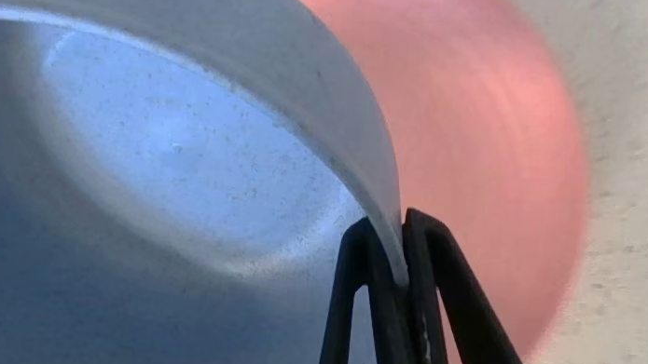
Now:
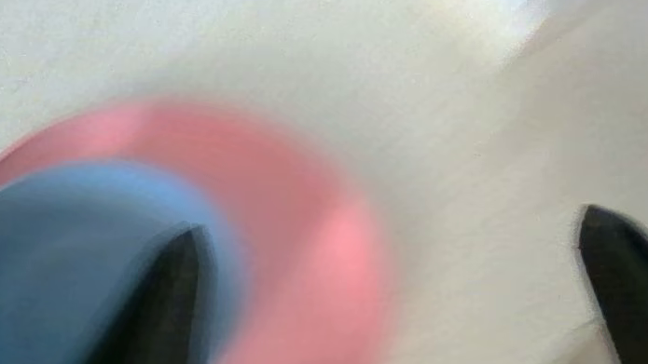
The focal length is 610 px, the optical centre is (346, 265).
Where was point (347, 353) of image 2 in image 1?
[497, 270]
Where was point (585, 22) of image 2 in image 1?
out of view
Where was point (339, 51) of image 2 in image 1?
out of view
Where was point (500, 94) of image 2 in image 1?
out of view
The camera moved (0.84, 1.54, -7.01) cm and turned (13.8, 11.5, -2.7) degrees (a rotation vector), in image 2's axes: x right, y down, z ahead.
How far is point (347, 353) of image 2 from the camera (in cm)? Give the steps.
In image 1: (497, 270)
Lens distortion: small
Without the rotation = (497, 270) rotated by (-13.8, -11.5, 2.7) degrees = (370, 423)
Parallax in y = 423 − 353 = 70 px
Pixels from centre = 423 − 265 = 158 px
Depth = (focal length × move down − pixels from centre × move ahead) ÷ parallax = (610 × 1.54 − 158 × (-7.01)) ÷ 70 = (939.4 − (-1107.58)) ÷ 70 = 2046.98 ÷ 70 = 29.2 cm
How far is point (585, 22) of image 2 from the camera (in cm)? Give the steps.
In image 1: out of view, so can't triangulate
Estimated depth ≈ 43.3 cm
